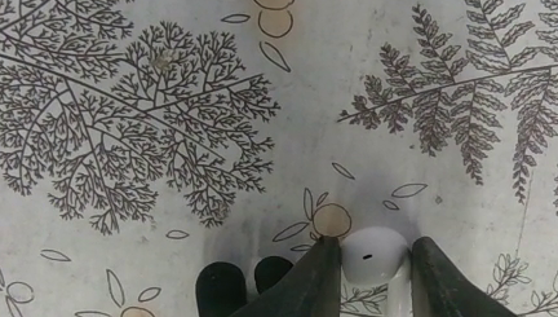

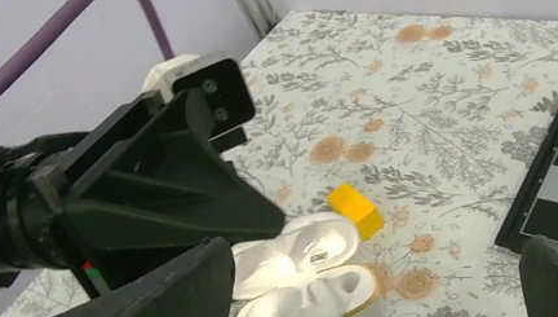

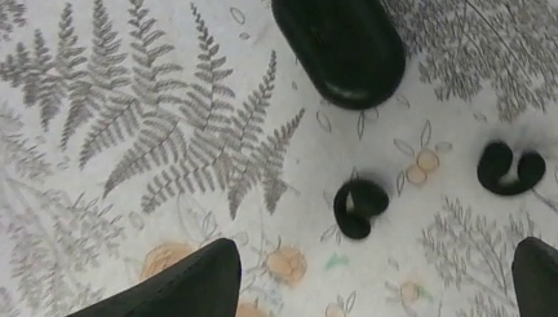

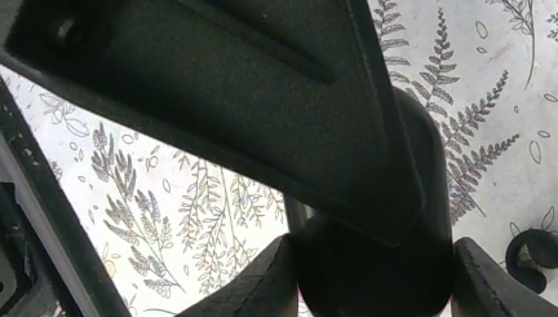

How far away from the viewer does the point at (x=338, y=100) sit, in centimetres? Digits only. 10.6
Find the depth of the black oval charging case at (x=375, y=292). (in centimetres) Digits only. 12.6
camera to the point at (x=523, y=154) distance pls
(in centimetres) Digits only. 22.4
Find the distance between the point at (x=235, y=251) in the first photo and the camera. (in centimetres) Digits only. 15.3
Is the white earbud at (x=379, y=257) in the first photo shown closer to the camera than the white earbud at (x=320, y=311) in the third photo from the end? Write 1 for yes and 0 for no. 1
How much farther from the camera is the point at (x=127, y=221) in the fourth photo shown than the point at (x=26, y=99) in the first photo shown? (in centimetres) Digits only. 18.2
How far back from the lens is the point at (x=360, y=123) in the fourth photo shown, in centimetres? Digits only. 10.7
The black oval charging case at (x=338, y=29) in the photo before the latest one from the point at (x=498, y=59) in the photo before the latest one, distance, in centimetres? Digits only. 6.6
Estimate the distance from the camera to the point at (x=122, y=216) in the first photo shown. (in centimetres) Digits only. 15.4
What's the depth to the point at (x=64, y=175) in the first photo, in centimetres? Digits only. 15.3
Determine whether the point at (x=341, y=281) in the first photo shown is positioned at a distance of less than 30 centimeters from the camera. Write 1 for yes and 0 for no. 1
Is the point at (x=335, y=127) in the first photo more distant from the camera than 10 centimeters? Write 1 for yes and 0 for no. 1
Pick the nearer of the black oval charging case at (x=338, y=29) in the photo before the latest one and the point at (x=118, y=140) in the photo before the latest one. black oval charging case at (x=338, y=29) in the photo before the latest one
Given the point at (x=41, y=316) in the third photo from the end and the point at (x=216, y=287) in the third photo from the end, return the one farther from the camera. point at (x=41, y=316) in the third photo from the end
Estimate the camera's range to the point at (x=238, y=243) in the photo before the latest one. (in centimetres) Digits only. 26.6
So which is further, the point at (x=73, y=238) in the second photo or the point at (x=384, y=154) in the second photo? point at (x=384, y=154) in the second photo
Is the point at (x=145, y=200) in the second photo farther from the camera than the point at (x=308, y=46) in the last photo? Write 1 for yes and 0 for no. 1
